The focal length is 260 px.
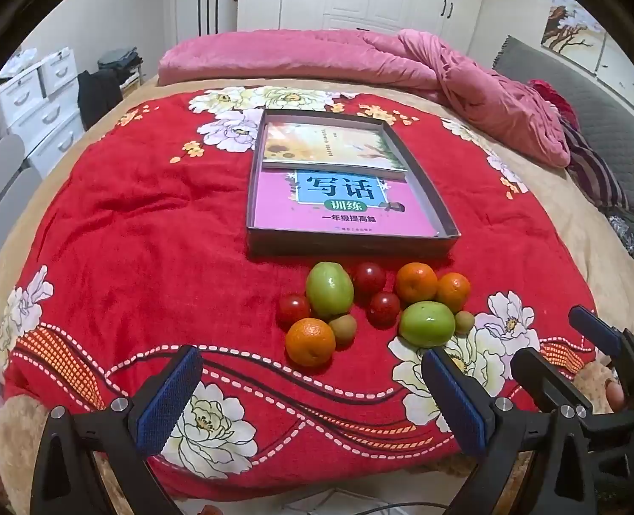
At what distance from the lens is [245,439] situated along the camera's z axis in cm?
16.1

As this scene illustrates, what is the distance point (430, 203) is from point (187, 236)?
29.8cm

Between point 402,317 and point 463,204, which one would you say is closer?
point 402,317

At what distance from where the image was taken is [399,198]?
33.5 cm

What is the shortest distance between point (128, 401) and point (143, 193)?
0.307m

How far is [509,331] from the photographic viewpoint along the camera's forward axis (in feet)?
0.735

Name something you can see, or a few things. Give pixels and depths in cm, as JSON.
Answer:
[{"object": "small red fruits", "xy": [382, 309], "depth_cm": 22.3}]

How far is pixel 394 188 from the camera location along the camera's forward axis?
0.348 m

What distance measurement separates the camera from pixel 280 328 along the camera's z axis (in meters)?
0.212

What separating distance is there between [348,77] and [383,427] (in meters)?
0.860

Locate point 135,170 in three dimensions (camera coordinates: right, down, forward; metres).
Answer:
(-0.265, -0.132, 0.301)

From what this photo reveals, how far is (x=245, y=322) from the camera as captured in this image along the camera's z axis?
0.208 metres

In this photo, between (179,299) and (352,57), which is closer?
(179,299)

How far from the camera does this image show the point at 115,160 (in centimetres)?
31.1

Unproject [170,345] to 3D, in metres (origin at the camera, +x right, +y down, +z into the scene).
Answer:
(-0.123, 0.072, 0.186)

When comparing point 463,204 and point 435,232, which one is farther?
point 463,204

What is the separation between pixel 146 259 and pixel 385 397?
0.852 ft

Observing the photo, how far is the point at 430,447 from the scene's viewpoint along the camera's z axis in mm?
171
